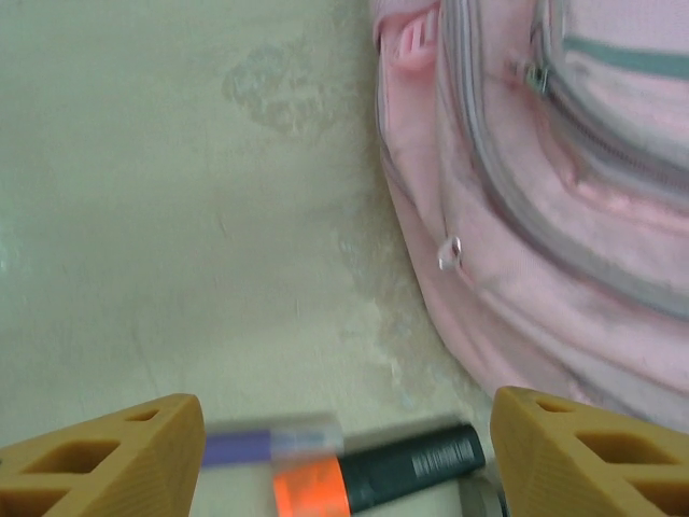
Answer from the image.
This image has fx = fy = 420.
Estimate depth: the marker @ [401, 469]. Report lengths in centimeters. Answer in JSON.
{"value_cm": 20.1}

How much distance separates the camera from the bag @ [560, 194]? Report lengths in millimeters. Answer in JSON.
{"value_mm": 163}

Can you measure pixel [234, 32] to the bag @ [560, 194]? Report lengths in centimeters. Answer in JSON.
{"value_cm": 25.3}

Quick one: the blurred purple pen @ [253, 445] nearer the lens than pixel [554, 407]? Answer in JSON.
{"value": false}

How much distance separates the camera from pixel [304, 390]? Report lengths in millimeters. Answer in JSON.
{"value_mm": 222}

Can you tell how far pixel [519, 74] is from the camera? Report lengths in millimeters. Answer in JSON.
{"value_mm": 178}

